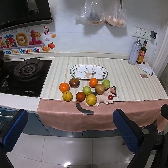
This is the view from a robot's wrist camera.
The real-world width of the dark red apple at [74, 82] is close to 6.9 cm.
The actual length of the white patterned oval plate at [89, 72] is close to 28.3 cm.
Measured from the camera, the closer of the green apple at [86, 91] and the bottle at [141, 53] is the green apple.
